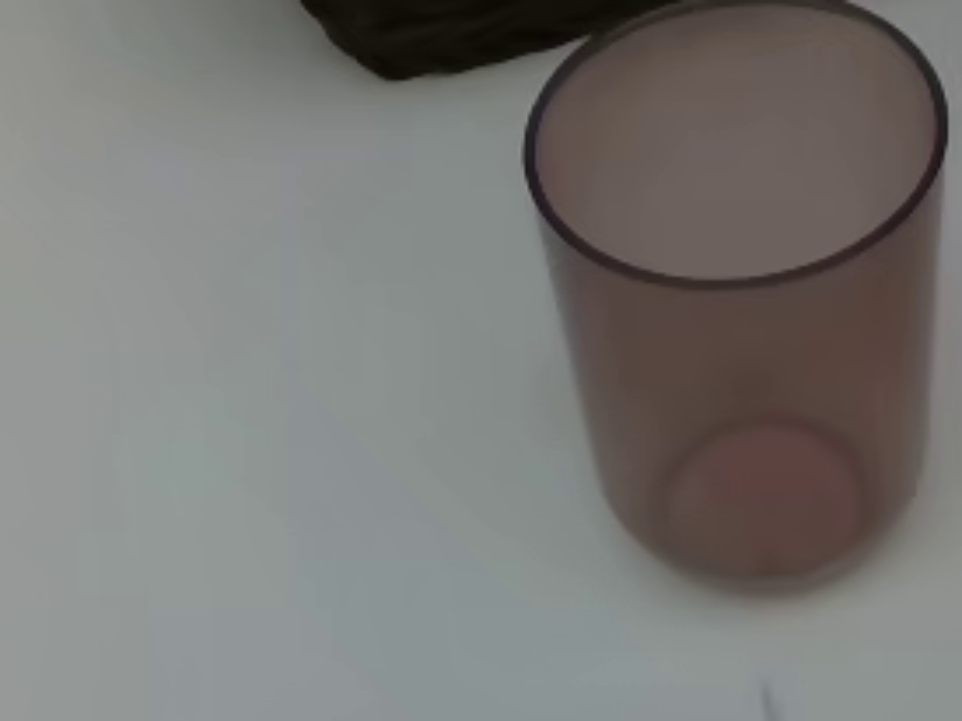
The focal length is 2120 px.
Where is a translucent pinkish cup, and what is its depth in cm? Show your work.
Location: (729, 152)
Opposite edges: (557, 290), (932, 290)
Size in the image = 932 - 557 = 375 px
Physical size: about 6.1 cm
Depth = focal length * physical size / size in the image = 2120 * 6.1 / 375 = 34.5 cm
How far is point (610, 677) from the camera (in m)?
0.391
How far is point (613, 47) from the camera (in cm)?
35.6
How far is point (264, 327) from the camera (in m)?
0.448
